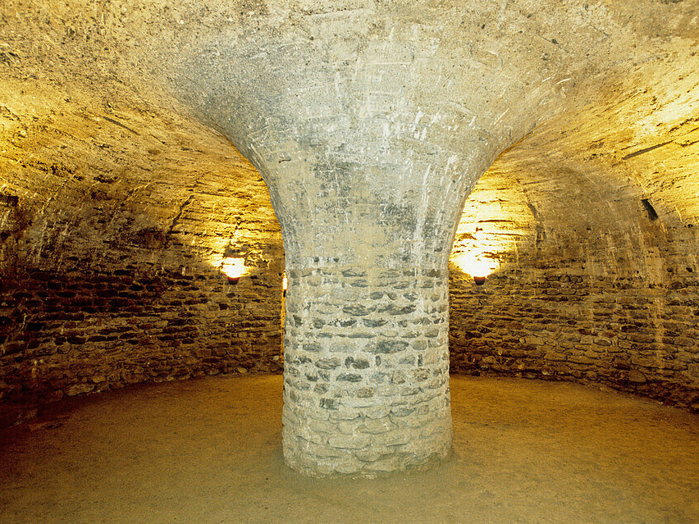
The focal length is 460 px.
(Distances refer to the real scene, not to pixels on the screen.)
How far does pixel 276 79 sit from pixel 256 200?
3.74 meters

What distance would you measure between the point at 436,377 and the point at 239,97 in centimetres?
261

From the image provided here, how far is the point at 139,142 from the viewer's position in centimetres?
457

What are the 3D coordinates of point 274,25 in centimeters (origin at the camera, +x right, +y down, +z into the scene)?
(-46, -146, 282)

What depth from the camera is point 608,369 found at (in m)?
6.11

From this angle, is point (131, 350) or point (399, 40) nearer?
point (399, 40)

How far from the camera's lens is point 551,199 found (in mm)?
5858

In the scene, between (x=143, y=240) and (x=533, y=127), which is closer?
(x=533, y=127)

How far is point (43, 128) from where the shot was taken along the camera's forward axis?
4.10 metres

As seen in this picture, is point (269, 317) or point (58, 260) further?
point (269, 317)

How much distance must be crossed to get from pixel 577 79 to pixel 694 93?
98 cm

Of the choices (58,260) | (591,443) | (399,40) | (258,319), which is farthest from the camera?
(258,319)

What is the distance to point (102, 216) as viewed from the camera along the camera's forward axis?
5874mm

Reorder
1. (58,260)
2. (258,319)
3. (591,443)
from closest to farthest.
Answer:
(591,443), (58,260), (258,319)

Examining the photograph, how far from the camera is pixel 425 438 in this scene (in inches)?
140

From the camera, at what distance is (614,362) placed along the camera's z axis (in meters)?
6.05

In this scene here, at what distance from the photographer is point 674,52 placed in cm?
300

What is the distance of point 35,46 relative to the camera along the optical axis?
3081 mm

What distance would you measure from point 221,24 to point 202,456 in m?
3.46

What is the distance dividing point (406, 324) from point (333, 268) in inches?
27.6

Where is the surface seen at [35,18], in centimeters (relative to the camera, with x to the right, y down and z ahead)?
(-192, -150, 283)

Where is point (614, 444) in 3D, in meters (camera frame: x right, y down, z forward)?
(2.45, 1.68, 4.20)

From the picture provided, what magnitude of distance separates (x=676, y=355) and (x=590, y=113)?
129 inches
